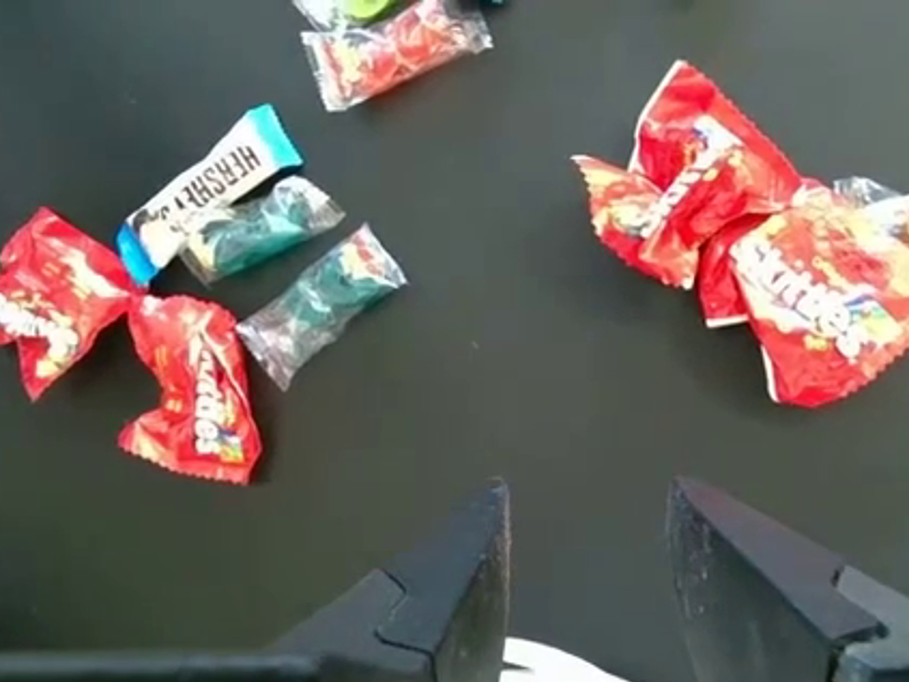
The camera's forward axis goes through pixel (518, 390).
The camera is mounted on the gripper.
1. Along the camera axes (x right, y down, z forward), how far is the red candy packet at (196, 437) from the camera in each direction? Give signed values in inches.
-5.6, 0.9, 11.6
2. Report the 3D vector pointing from the gripper's fingertips to the red sweet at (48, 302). Axes: x right, y down, z forward. Units: inches.
-9.1, -2.3, 8.1
